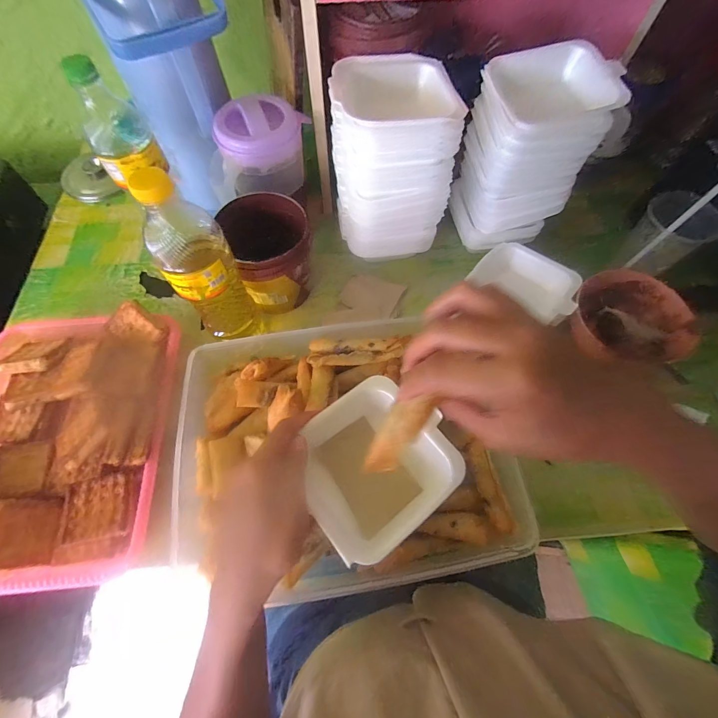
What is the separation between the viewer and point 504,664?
253 mm

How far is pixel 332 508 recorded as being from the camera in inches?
11.42

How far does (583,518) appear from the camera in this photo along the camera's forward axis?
1.423 feet

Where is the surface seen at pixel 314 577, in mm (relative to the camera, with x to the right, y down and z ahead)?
(-46, 224, 347)

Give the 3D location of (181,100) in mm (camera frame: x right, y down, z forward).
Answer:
(-230, -335, 441)

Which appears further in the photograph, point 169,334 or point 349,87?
point 169,334

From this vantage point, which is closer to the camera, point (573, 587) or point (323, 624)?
point (323, 624)

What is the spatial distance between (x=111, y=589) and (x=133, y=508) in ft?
3.183

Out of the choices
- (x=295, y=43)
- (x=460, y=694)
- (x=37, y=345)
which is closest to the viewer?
(x=460, y=694)

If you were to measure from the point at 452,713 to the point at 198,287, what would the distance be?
394 millimetres

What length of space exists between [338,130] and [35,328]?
50.4cm

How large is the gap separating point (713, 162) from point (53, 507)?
3.125 ft

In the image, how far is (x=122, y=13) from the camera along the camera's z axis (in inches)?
15.21

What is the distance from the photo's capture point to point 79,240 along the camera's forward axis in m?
0.593

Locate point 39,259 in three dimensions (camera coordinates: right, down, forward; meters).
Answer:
(-0.541, -0.168, 0.575)

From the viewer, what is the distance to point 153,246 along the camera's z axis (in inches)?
12.28

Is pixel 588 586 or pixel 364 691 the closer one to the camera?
pixel 364 691

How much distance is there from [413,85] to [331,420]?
1.359 ft

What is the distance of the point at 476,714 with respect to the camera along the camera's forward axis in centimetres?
21.4

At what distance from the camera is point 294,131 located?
45.8 cm

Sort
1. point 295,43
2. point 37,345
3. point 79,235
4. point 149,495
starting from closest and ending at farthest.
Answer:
1. point 149,495
2. point 295,43
3. point 37,345
4. point 79,235

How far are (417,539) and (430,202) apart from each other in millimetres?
416

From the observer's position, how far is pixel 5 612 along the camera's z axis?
0.999 m
